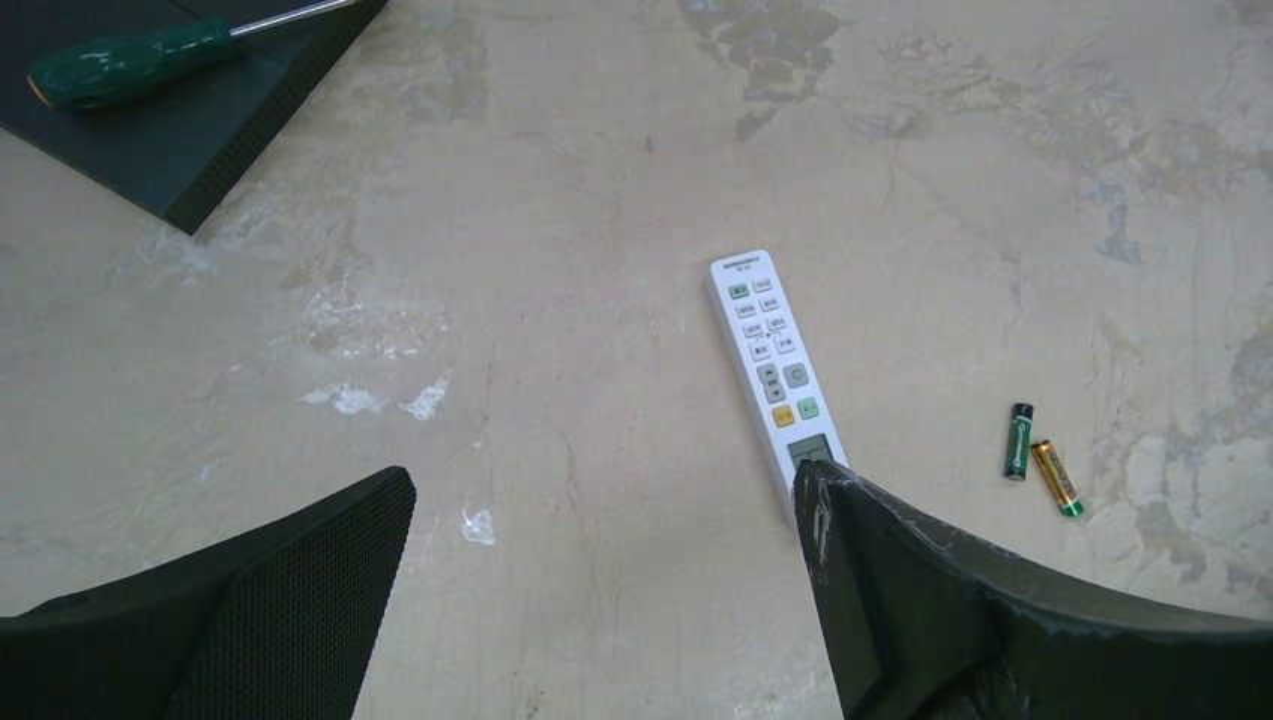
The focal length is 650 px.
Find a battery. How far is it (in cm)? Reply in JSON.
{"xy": [1045, 453], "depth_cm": 35.6}
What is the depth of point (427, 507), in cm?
31.7
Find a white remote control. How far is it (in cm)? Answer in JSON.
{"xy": [754, 311], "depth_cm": 34.0}
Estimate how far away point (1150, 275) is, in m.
0.398
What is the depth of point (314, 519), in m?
0.105
